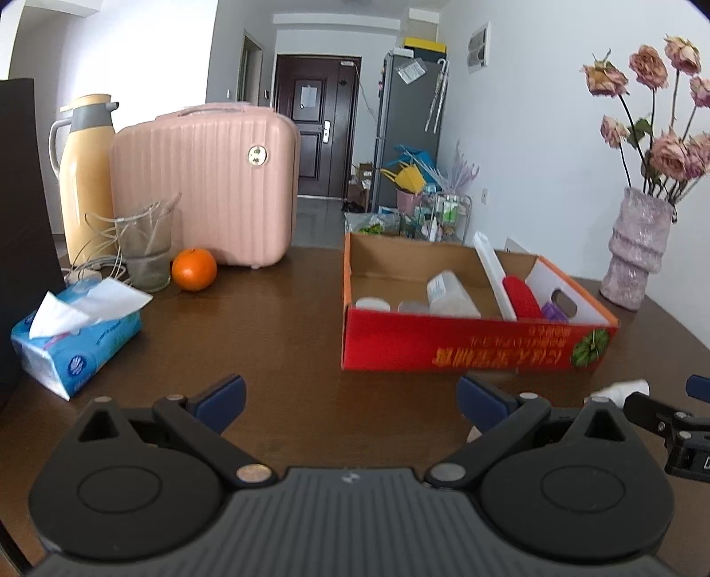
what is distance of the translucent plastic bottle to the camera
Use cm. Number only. 34.1
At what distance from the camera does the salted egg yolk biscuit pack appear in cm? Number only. not in this picture
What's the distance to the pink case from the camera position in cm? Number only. 42.2
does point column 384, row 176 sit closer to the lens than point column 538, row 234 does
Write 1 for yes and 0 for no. 0
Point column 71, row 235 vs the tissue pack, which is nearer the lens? tissue pack
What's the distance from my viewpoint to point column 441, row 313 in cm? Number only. 33.9
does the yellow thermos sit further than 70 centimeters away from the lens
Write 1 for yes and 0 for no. 0
